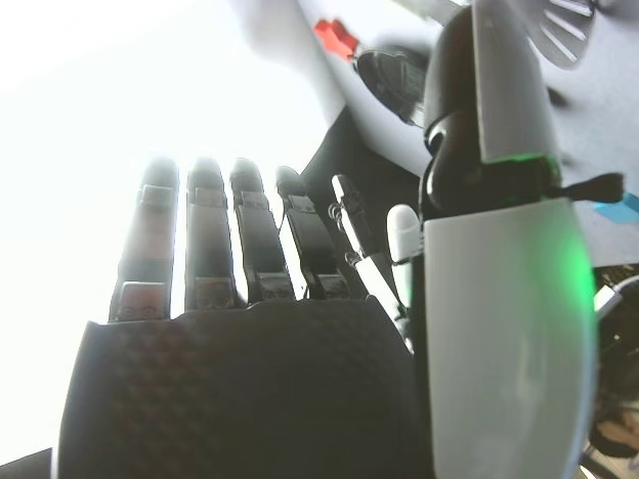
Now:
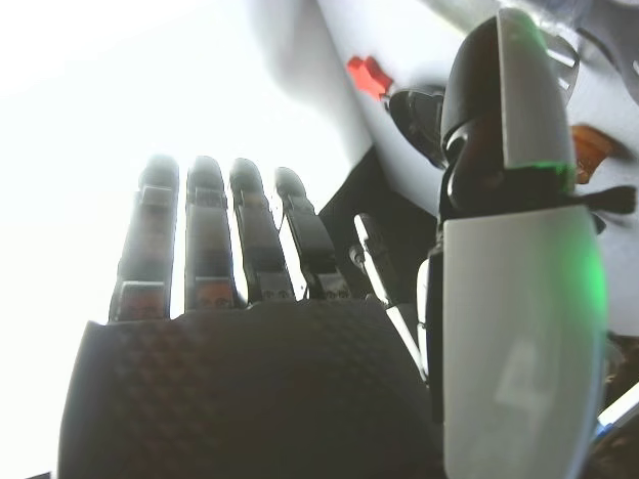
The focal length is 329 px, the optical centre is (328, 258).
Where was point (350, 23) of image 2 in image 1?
out of view
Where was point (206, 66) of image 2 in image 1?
[183, 37]
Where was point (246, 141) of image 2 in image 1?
[225, 108]
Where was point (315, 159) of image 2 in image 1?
[292, 121]
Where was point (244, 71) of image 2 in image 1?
[218, 39]
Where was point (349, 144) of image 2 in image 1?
[324, 105]
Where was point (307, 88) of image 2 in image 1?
[279, 52]
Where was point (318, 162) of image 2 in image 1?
[295, 124]
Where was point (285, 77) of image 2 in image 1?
[257, 43]
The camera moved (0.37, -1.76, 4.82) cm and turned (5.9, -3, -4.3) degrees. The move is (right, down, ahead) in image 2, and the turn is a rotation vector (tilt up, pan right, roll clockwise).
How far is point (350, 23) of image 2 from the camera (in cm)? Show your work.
Same point in image 1: out of view, so can't triangulate
Estimated depth: about 36.6 cm
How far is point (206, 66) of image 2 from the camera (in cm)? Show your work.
Same point in image 1: (183, 37)
Lens distortion: too large to triangulate
Estimated depth: about 35.4 cm
